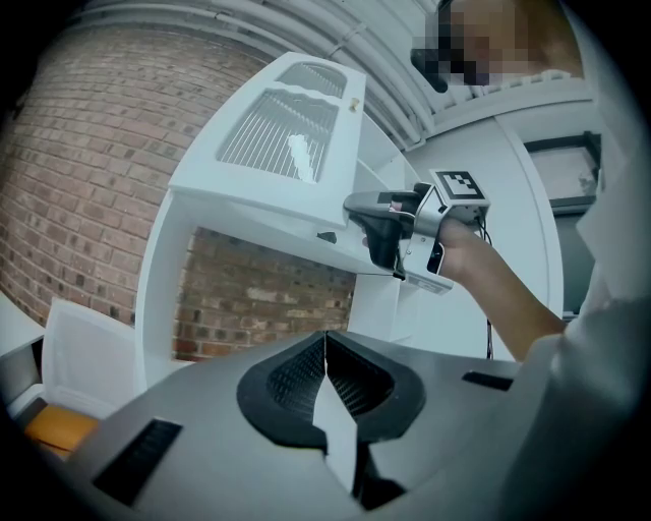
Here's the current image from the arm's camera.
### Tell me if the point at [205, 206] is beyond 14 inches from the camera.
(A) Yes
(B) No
B

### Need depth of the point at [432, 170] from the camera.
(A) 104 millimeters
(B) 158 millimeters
B

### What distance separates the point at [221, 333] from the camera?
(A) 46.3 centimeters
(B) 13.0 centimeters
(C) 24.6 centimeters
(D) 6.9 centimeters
A

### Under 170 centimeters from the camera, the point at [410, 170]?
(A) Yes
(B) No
A

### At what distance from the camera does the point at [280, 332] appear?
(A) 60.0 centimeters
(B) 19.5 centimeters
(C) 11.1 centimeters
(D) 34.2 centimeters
A

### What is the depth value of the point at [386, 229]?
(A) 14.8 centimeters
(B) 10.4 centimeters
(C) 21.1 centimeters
C

